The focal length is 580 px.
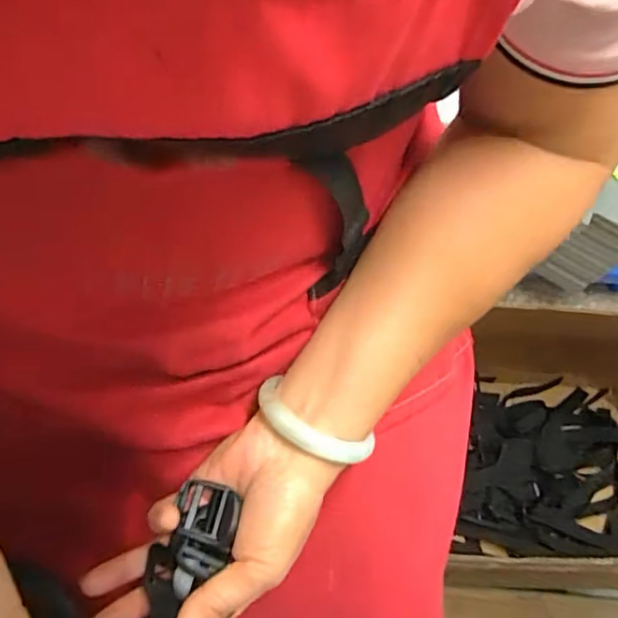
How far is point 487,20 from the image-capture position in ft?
0.667

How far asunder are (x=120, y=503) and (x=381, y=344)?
0.708 feet

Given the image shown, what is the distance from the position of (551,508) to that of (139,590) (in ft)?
2.817

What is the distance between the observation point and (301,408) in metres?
0.315

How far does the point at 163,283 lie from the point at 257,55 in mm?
127

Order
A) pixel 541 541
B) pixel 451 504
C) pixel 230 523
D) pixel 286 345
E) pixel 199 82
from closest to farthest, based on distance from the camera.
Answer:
pixel 199 82 → pixel 230 523 → pixel 286 345 → pixel 451 504 → pixel 541 541

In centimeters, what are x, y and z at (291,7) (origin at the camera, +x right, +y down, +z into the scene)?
(-0.6, -8.0, 16.2)

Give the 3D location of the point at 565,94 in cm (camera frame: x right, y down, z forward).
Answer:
(12.3, -10.4, 30.8)

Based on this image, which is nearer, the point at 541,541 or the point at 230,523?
the point at 230,523

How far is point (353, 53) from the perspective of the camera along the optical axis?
18.1cm

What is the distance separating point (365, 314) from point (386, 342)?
19 millimetres

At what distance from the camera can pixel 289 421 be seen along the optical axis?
31.3cm

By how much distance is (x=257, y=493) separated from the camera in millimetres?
300

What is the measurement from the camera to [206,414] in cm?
33.2

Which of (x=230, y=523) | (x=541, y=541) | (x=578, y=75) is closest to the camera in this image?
(x=578, y=75)

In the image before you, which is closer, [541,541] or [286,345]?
[286,345]

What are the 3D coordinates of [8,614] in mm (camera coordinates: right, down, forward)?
(-134, 137, 239)

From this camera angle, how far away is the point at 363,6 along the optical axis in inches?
6.65

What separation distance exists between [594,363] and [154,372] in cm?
93.8

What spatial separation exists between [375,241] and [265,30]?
0.177m

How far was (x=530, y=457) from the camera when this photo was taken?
101.1cm

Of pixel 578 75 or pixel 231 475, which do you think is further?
pixel 231 475

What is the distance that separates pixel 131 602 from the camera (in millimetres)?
308
